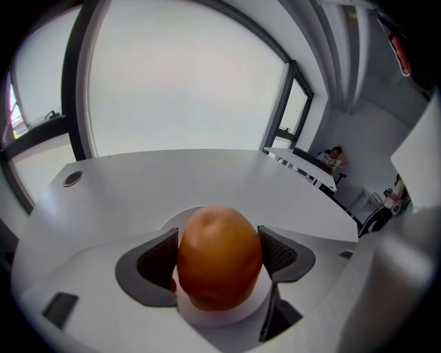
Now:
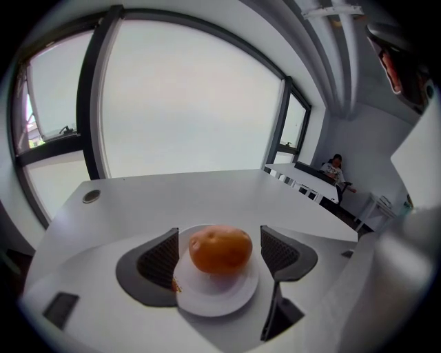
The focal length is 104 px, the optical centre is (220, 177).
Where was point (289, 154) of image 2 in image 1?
[287, 140]
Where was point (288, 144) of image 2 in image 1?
[287, 130]
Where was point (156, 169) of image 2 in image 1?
[147, 149]
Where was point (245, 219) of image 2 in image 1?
[247, 199]
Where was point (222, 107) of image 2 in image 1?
[221, 84]
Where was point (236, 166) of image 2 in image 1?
[233, 148]
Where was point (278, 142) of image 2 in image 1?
[277, 127]
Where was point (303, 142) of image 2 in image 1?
[302, 129]
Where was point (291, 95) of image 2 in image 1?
[294, 80]
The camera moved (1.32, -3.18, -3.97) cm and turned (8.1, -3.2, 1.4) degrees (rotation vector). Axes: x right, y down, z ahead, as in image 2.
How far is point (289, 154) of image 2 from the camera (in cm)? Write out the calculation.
Match in image 1: (287, 140)
Lens distortion: too large to triangulate
Estimated depth ≈ 151.4 cm
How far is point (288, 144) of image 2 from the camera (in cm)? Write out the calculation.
Match in image 1: (287, 130)
Lens distortion: too large to triangulate
Estimated depth ≈ 136.4 cm
